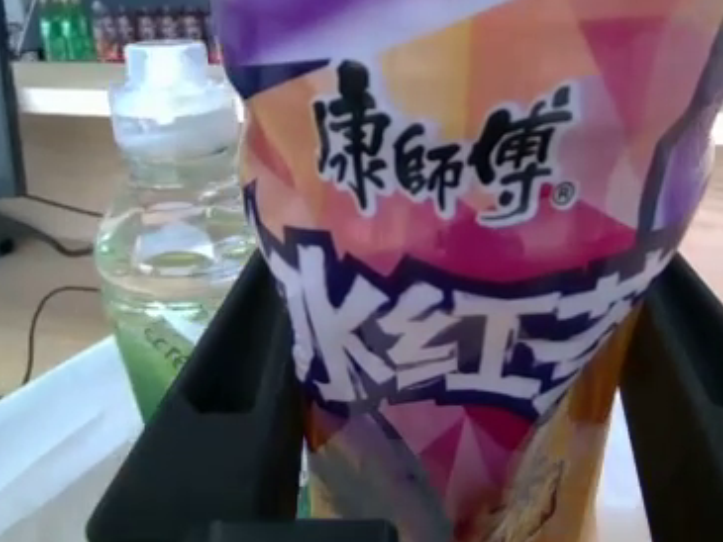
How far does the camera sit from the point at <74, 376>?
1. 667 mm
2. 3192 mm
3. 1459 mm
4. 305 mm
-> 4. 305 mm
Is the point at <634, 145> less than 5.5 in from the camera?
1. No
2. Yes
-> 2. Yes
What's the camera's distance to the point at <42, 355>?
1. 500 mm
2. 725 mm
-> 1. 500 mm
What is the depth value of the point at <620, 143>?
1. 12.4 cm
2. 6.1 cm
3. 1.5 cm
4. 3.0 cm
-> 2. 6.1 cm
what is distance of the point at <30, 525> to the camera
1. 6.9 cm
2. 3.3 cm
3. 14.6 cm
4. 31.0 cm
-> 4. 31.0 cm
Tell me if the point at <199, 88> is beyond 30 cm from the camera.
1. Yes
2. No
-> 2. No
